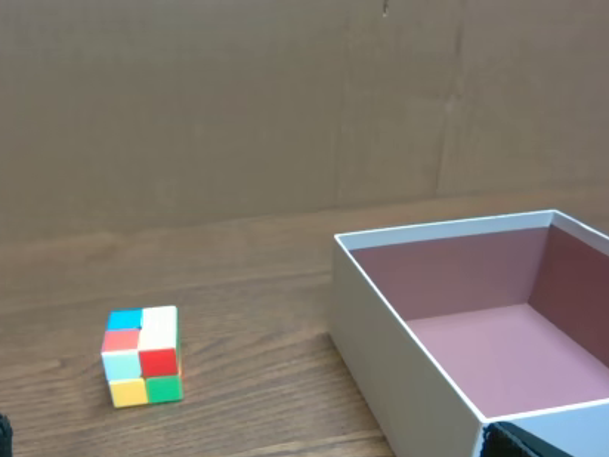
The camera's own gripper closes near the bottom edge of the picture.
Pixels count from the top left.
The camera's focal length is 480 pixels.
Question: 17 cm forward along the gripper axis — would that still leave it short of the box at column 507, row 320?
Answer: Yes

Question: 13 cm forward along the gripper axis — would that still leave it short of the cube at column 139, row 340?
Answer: Yes

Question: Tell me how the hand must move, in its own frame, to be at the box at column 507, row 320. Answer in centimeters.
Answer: The hand-frame displacement from the fingertips to the box at column 507, row 320 is 22.4 cm right, 14.9 cm down and 28.0 cm forward.

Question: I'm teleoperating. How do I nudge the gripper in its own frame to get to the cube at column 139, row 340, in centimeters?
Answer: Move 7.3 cm left, 11.4 cm down and 19.8 cm forward.

